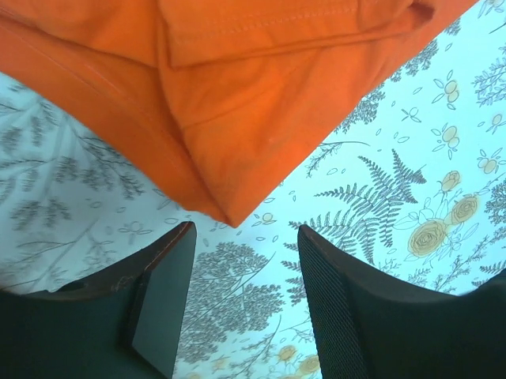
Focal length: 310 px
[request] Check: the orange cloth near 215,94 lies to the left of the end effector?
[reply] Yes.
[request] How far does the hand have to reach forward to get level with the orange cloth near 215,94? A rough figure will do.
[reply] 0.07m.
